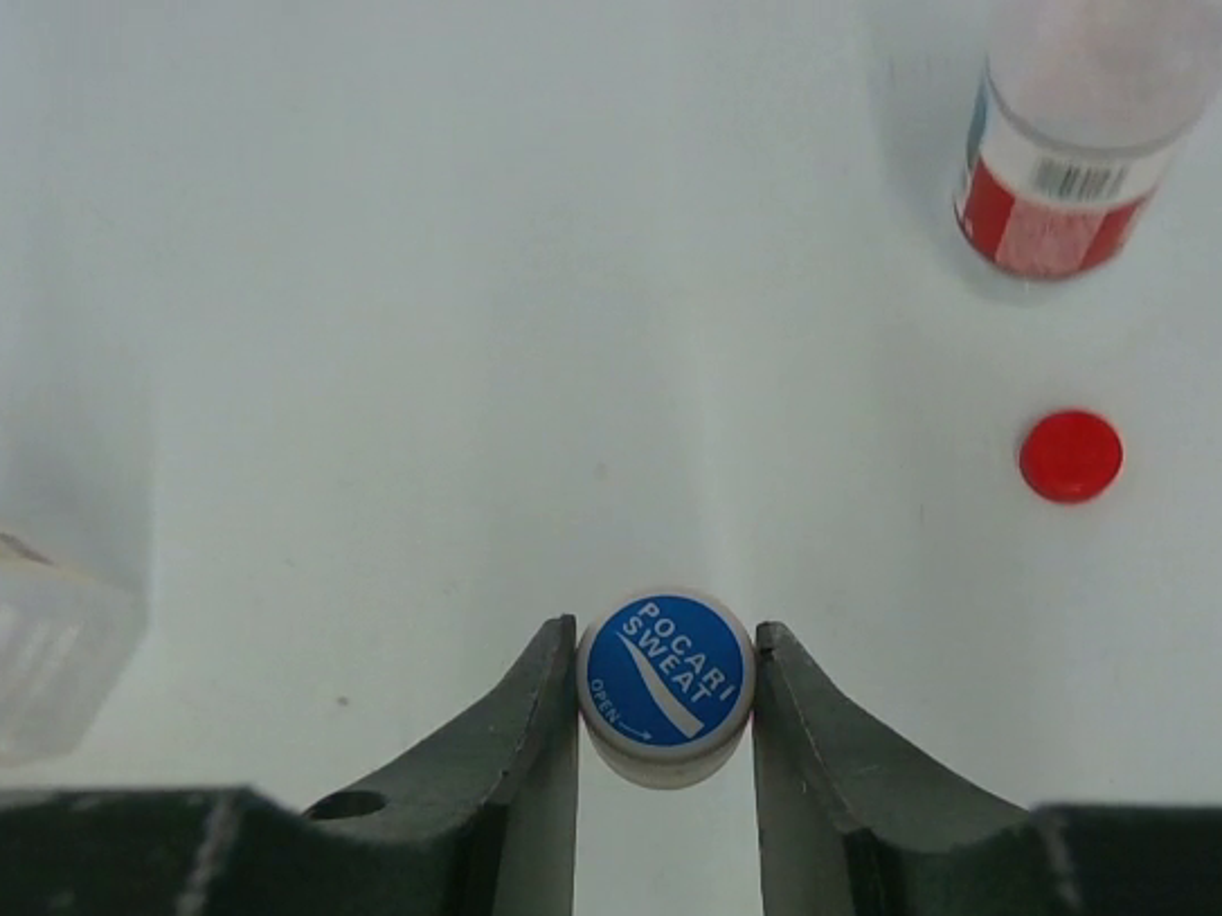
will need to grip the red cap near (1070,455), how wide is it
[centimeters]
About 3.3 centimeters across.
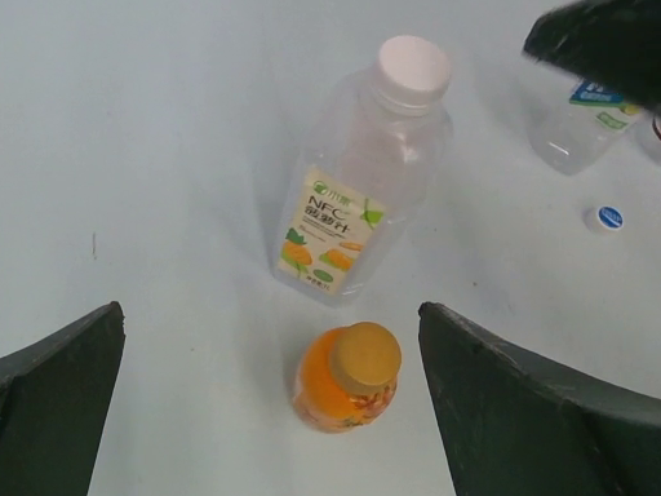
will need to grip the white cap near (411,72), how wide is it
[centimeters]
About 3.7 centimeters across.
